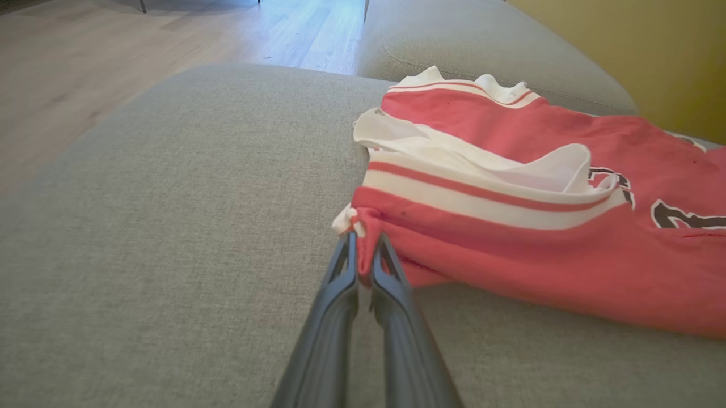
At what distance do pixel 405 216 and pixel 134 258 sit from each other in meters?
0.129

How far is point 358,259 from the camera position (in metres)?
0.089

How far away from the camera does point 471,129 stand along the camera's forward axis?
218 mm

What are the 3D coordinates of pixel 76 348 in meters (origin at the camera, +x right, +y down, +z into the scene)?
(-0.112, 0.052, 0.102)

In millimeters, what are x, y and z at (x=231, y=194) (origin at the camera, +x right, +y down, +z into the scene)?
(-76, -13, 159)

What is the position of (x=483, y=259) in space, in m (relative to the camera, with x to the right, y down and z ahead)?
(0.050, 0.018, 0.115)

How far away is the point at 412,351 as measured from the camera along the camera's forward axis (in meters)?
0.060

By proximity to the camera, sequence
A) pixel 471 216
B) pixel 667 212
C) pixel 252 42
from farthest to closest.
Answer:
pixel 252 42 → pixel 667 212 → pixel 471 216

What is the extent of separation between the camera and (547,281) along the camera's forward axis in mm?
117

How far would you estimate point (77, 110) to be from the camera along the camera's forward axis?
0.787m

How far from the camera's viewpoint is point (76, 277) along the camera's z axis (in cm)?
12.0

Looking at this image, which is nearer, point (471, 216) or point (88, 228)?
point (471, 216)

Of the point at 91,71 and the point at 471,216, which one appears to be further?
the point at 91,71

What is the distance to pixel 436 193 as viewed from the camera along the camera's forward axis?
0.113m

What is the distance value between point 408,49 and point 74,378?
56.3 centimetres

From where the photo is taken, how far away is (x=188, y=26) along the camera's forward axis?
1339 mm

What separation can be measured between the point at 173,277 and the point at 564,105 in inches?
24.73

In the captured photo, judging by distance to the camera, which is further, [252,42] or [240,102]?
[252,42]

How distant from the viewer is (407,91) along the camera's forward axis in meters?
0.260

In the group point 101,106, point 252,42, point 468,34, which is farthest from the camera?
point 252,42

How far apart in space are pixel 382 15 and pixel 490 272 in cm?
75.9

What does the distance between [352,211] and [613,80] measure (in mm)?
792

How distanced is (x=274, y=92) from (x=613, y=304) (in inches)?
11.18
